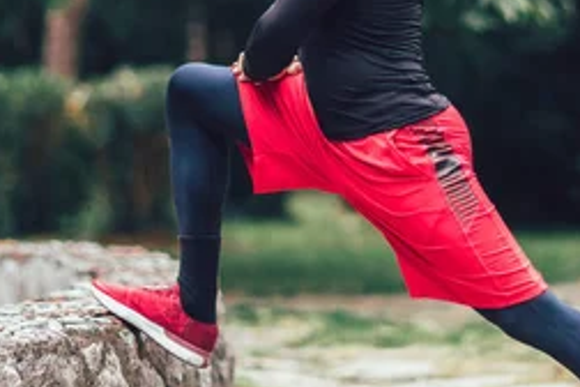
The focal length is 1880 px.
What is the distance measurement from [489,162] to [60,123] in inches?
208

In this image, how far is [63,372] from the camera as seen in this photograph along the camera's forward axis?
530 centimetres

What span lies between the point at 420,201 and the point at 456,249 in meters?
0.16

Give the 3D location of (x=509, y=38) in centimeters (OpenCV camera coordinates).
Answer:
(226, -160, 1936)

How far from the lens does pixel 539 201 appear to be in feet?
67.6

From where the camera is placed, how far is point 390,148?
499 cm

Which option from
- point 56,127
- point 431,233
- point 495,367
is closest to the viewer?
point 431,233

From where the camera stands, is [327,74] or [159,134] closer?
[327,74]

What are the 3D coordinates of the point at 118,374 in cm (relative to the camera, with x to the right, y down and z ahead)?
(-51, 54, 561)

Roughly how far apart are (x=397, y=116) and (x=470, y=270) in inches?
17.8

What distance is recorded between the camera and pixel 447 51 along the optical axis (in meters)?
19.9

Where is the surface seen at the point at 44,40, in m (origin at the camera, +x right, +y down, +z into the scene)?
(-3.12, -1.95, 23.92)

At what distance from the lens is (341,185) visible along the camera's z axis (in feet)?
16.7

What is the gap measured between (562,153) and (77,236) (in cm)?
555

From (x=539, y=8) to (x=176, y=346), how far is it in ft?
24.0

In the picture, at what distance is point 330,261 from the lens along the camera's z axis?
54.2 feet

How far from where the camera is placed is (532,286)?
16.6ft

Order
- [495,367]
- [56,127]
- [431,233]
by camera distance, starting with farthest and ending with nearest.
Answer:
1. [56,127]
2. [495,367]
3. [431,233]

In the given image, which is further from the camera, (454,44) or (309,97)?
(454,44)

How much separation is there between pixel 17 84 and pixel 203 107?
40.5ft

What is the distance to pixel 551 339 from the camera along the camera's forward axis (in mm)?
5091

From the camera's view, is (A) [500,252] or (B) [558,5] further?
(B) [558,5]

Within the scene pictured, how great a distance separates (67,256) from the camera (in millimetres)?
7975
